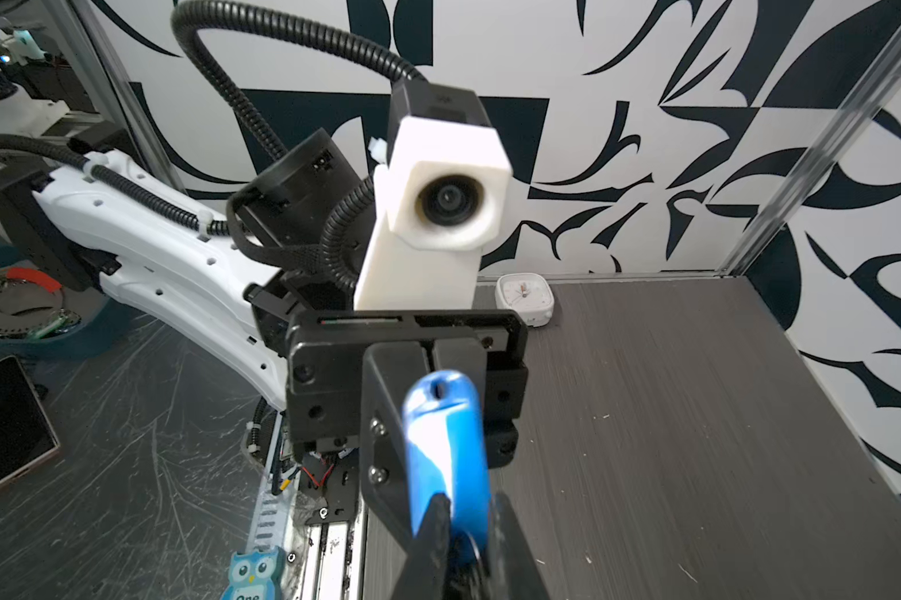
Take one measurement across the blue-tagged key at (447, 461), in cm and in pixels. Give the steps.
True size ≈ 2.2 cm
Endpoints: (407, 465), (486, 459)
Apparent size = √((486 - 407)² + (465 - 459)²) = 79 px
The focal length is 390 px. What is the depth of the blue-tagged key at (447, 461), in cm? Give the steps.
Distance = focal length × true size / apparent size = 390 × 2.2 / 79 = 10.9 cm
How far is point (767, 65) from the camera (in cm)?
54.0
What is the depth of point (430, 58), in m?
0.492
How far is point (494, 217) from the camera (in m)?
0.117
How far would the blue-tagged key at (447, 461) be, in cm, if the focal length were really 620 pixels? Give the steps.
Distance = focal length × true size / apparent size = 620 × 2.2 / 79 = 17.3 cm
